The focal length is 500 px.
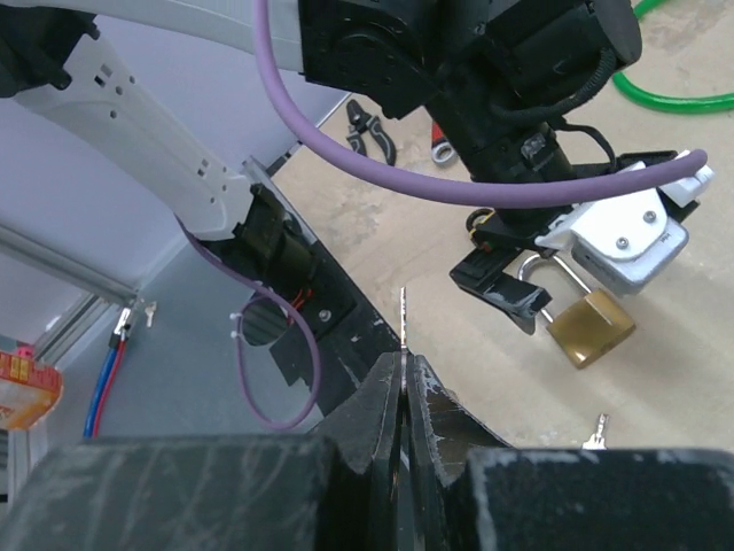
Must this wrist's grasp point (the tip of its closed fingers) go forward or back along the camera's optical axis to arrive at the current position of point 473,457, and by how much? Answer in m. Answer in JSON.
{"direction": "back", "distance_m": 0.114}

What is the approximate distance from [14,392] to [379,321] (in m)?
0.572

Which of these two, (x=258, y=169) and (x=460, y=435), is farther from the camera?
(x=258, y=169)

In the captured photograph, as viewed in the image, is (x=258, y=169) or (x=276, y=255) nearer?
(x=276, y=255)

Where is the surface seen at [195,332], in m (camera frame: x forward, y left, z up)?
(0.698, 0.231, -0.077)

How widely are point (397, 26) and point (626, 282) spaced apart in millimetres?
166

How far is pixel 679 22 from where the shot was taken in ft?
1.618

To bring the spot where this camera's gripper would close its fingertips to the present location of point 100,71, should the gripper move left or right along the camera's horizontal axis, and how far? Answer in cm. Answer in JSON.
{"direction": "left", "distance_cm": 19.9}

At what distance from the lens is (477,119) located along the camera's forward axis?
28.3 cm

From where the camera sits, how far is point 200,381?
64.5cm

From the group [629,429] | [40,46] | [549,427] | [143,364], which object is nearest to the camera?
[40,46]

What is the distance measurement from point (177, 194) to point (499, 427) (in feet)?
1.130

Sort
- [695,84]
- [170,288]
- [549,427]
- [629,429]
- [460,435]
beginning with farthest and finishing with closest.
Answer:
[170,288], [695,84], [549,427], [629,429], [460,435]

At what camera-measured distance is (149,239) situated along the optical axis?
819 mm

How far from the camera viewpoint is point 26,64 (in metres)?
0.328

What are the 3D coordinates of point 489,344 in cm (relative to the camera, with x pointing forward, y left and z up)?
(45.4, -11.4, -6.4)

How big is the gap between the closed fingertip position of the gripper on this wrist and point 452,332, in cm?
34.4

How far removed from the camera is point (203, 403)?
62.3cm

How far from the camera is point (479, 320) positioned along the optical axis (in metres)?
0.471

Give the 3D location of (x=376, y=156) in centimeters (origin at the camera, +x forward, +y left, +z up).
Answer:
(66.4, -1.4, 15.7)

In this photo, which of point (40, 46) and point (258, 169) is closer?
point (40, 46)

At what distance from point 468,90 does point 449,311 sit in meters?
0.263

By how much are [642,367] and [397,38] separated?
0.303m

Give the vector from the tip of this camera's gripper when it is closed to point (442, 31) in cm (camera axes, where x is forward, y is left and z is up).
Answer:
(10.8, -2.7, 15.4)

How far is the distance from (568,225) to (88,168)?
0.686m

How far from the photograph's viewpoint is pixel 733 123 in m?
0.414

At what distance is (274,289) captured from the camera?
58.6 centimetres
